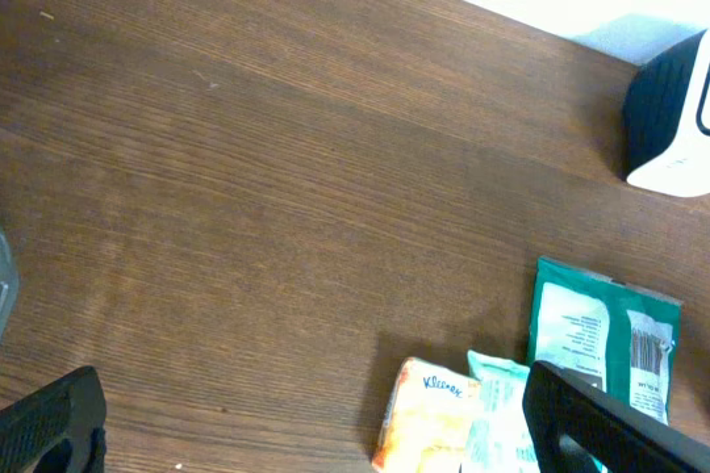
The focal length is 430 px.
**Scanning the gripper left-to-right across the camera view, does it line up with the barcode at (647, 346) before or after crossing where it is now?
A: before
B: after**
B

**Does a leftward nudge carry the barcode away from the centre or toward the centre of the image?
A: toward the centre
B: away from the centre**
A

